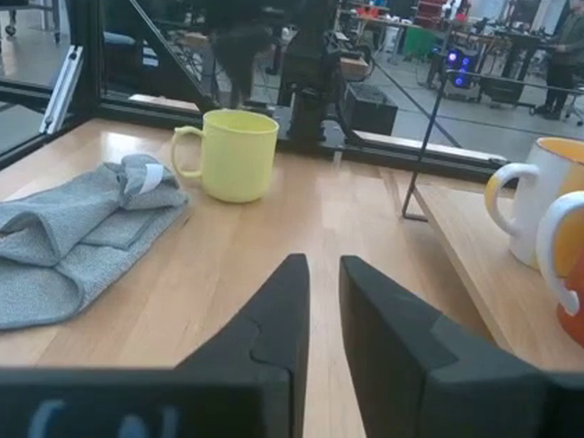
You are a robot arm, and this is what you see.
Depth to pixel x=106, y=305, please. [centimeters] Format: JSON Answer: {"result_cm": 33.8}
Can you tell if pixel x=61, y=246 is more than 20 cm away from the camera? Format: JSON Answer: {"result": true}
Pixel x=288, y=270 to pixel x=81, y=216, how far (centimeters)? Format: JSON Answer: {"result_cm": 33.7}
